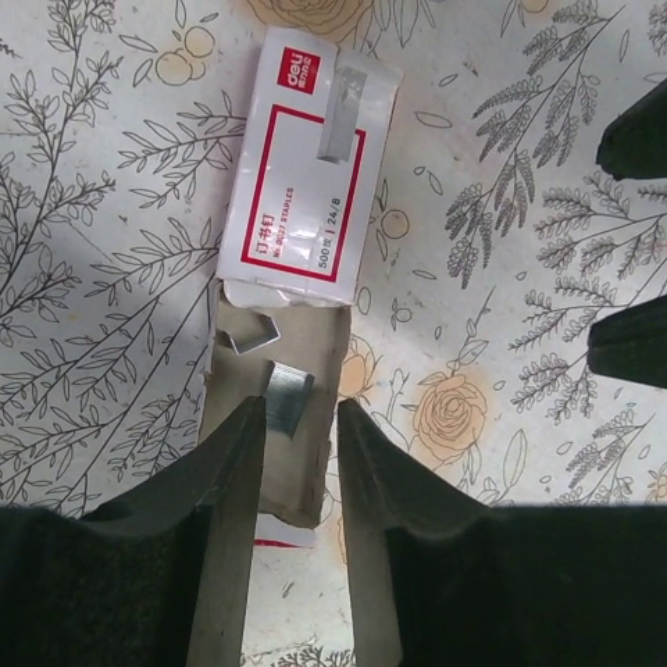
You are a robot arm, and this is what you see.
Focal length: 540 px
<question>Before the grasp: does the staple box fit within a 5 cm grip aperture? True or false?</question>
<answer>True.</answer>
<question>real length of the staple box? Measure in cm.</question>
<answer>7.3 cm.</answer>
